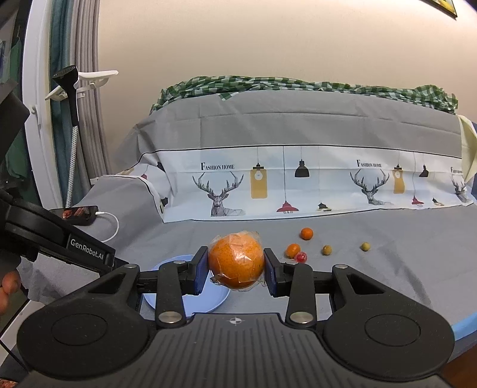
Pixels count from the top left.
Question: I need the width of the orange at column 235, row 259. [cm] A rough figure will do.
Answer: Close to 3 cm.

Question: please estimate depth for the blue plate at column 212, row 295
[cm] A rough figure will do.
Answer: That's 44 cm.

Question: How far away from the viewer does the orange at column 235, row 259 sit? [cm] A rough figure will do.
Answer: It's 12 cm away.

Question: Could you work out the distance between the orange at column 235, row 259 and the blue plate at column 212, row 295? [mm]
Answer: roughly 372 mm

